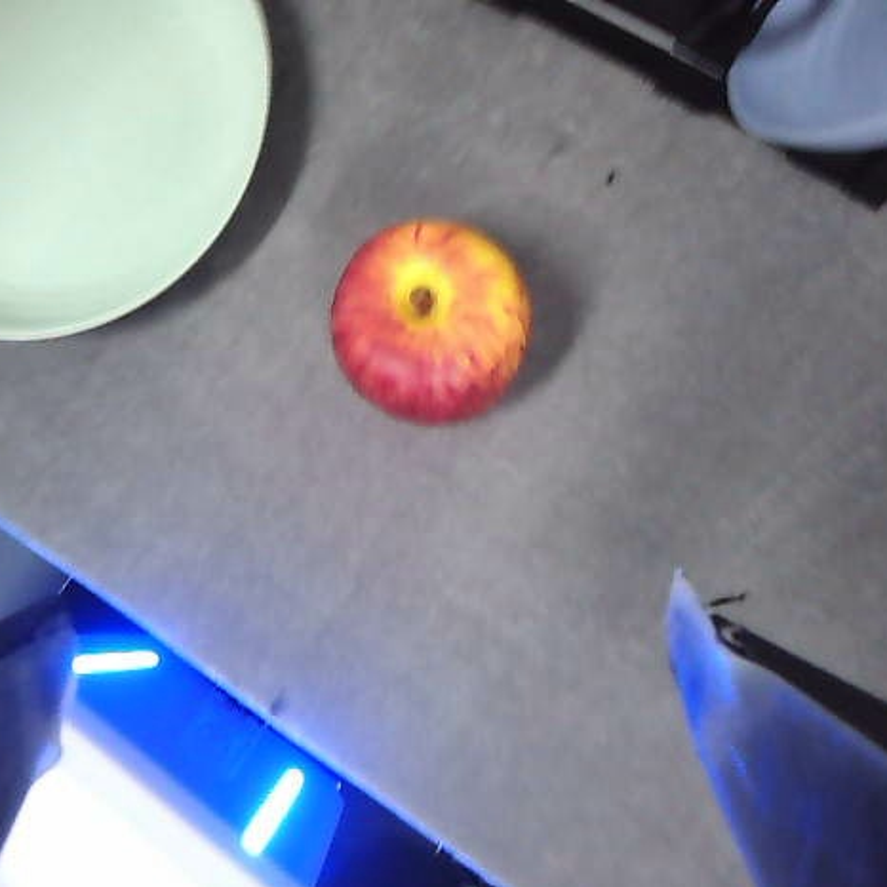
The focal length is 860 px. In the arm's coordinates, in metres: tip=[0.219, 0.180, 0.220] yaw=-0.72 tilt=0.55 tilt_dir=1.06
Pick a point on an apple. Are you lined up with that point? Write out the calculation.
Apple: at (431, 309)
Where the gripper would land: (440, 605)
Offset right in the image ≈ 0.000 m
Offset up in the image ≈ 0.101 m
Image right, in the arm's axes = (cos(yaw), sin(yaw)) = (cos(-0.72), sin(-0.72)) = (0.752, -0.659)
Image up, in the arm's axes = (-sin(yaw), cos(yaw)) = (0.659, 0.752)
Move = offset right · image right + offset up · image up = 0.000 · (0.752, -0.659) + 0.101 · (0.659, 0.752) = (0.067, 0.076) m
Target = tip + move = (0.219, 0.180) + (0.067, 0.076) = (0.286, 0.256) m
Length of the move = √(0.067² + 0.076²) = 0.101 m
Lined up (within 0.02 m)? 0.101 ≥ 0.02, so no
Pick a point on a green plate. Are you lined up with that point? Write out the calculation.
Green plate: at (37, 160)
Where the gripper would land: (440, 605)
Offset right in the image ≈ -0.179 m
Offset up in the image ≈ 0.192 m
Image right, in the arm's axes = (cos(yaw), sin(yaw)) = (cos(-0.72), sin(-0.72)) = (0.752, -0.659)
Image up, in the arm's axes = (-sin(yaw), cos(yaw)) = (0.659, 0.752)
Move = offset right · image right + offset up · image up = -0.179 · (0.752, -0.659) + 0.192 · (0.659, 0.752) = (-0.008, 0.262) m
Target = tip + move = (0.219, 0.180) + (-0.008, 0.262) = (0.211, 0.442) m
Length of the move = √((-0.008)² + 0.262²) = 0.262 m
Lined up (within 0.02 m)? 0.262 ≥ 0.02, so no
